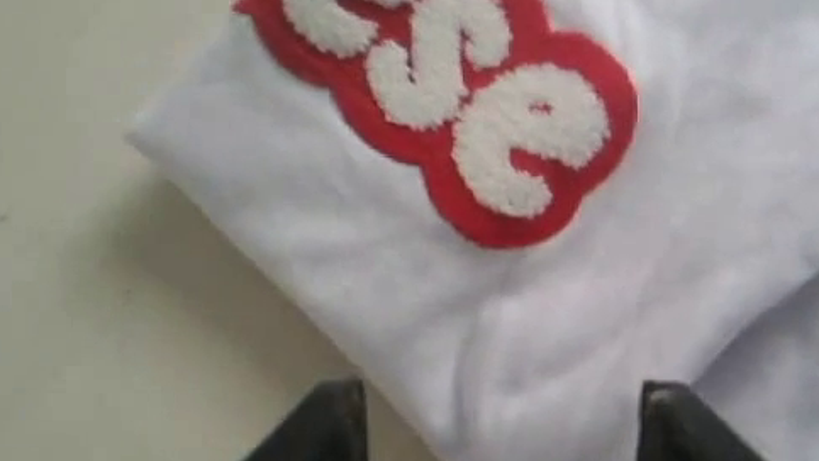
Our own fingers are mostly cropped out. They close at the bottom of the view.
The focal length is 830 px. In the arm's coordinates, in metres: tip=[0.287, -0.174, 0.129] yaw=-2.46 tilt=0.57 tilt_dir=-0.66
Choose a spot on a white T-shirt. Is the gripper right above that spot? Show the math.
White T-shirt: at (570, 129)
Going straight down, the gripper lands at: (565, 413)
Gap right in the picture ≈ 0.003 m
Gap up in the picture ≈ 0.088 m
Picture right, in the arm's axes = (cos(yaw), sin(yaw)) = (cos(-2.46), sin(-2.46)) = (-0.777, -0.630)
Picture up, in the arm's axes = (-sin(yaw), cos(yaw)) = (0.630, -0.777)
Move = gap right · picture right + gap up · picture up = 0.003 · (-0.777, -0.630) + 0.088 · (0.630, -0.777) = (0.053, -0.070) m
New position = tip + move = (0.287, -0.174) + (0.053, -0.070) = (0.340, -0.244) m
Distance to move = √(0.053² + (-0.070)²) = 0.088 m
Lined up (within 0.02 m)? 0.088 ≥ 0.02, so no
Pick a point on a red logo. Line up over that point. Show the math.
Red logo: at (434, 46)
Going straight down, the gripper lands at: (565, 413)
Gap right in the picture ≈ -0.041 m
Gap up in the picture ≈ 0.117 m
Picture right, in the arm's axes = (cos(yaw), sin(yaw)) = (cos(-2.46), sin(-2.46)) = (-0.777, -0.630)
Picture up, in the arm's axes = (-sin(yaw), cos(yaw)) = (0.630, -0.777)
Move = gap right · picture right + gap up · picture up = -0.041 · (-0.777, -0.630) + 0.117 · (0.630, -0.777) = (0.106, -0.065) m
New position = tip + move = (0.287, -0.174) + (0.106, -0.065) = (0.393, -0.239) m
Distance to move = √(0.106² + (-0.065)²) = 0.124 m
Lined up before moving (within 0.02 m)? 0.124 ≥ 0.02, so no
